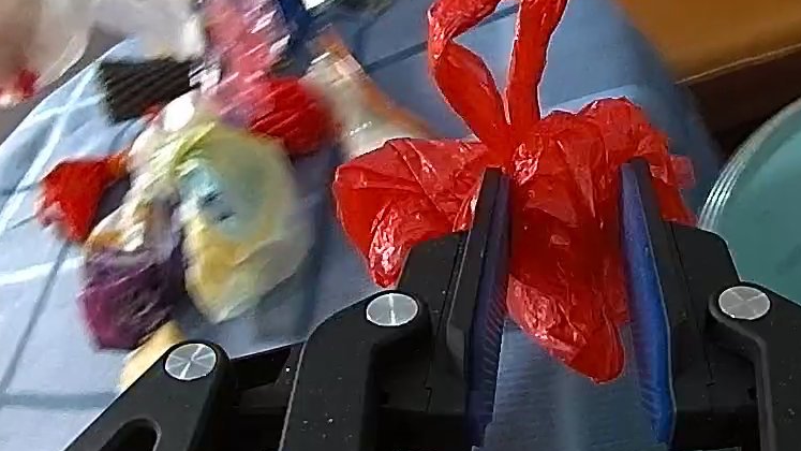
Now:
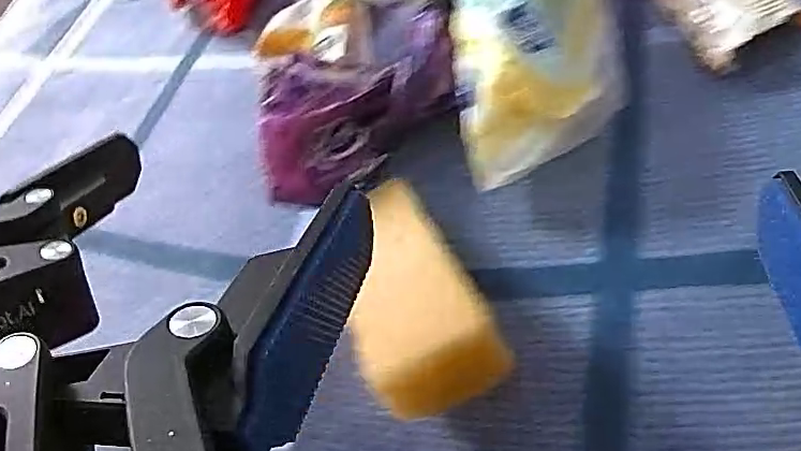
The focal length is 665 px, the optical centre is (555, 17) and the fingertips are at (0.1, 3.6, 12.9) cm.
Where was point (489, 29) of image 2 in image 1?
[193, 211]
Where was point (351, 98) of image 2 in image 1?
[137, 272]
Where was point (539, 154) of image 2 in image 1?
[251, 291]
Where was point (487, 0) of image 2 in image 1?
[194, 191]
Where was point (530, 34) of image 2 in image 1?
[218, 209]
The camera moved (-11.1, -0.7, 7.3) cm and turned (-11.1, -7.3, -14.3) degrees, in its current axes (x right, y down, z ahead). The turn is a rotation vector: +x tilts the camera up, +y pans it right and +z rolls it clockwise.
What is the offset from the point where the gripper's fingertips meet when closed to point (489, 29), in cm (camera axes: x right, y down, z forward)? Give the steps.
In image 1: (193, 211)
Lens distortion: too large to triangulate
Estimated depth ~ 19.6 cm
Right of the camera = (x - centre x) * depth / focal length = (489 - 555) * 19.6 / 665 = -1.9 cm
Down from the camera = (y - centre y) * depth / focal length = (29 - 17) * 19.6 / 665 = 0.4 cm
From the fingertips = (right, down, depth) - fingertips = (-1.9, 0.4, 19.6) - (0.1, 3.6, 12.9) = (-2.0, -3.2, 6.7) cm
Between the fingers? no
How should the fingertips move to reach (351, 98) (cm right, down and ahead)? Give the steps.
In image 1: (137, 272)
Lens distortion: too large to triangulate
Estimated depth ~ 21.6 cm
Right of the camera ~ -6.9 cm
Down from the camera ~ 2.7 cm
From the fingertips = (right, down, depth) - fingertips = (-6.9, 2.7, 21.6) - (0.1, 3.6, 12.9) = (-7.0, -0.9, 8.7) cm
Between the fingers? no
